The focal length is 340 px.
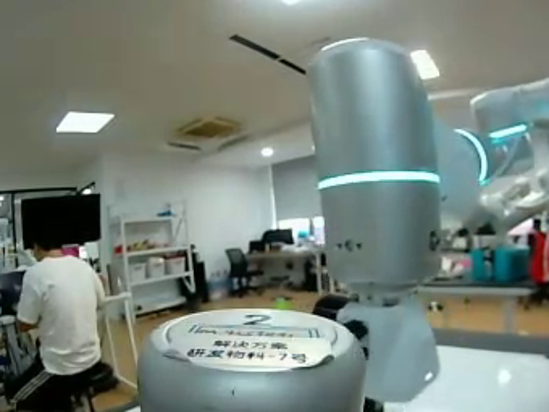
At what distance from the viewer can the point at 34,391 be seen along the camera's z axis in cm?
122.5

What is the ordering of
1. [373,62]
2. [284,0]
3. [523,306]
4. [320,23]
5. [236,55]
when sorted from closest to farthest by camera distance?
[373,62] → [284,0] → [320,23] → [236,55] → [523,306]

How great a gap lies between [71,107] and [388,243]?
388.4 cm

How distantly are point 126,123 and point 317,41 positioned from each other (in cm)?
251.5

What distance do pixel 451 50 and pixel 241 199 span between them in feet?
14.305

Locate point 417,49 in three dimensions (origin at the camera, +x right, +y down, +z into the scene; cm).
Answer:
(130.3, -152.2, 276.2)

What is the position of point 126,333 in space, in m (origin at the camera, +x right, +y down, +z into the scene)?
(-1.902, 1.568, 3.859)

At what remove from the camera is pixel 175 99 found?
11.758ft

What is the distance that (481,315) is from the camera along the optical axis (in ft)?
10.284

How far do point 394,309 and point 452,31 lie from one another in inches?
120.32

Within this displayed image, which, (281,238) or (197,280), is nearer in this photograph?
(197,280)

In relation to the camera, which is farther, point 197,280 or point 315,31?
point 197,280

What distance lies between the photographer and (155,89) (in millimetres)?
3266

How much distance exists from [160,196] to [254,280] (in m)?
2.168

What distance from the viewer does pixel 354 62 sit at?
23.3 cm

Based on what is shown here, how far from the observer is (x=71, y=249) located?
2.219 metres

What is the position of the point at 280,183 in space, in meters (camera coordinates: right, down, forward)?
(0.103, -0.412, 6.201)

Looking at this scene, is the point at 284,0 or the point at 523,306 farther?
the point at 523,306

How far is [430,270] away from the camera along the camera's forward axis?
0.232 m

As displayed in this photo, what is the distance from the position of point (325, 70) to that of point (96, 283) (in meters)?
1.758

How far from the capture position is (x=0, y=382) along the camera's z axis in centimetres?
184.7

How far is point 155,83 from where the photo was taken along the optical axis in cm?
312.6

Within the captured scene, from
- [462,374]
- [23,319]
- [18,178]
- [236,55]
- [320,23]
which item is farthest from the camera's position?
[18,178]
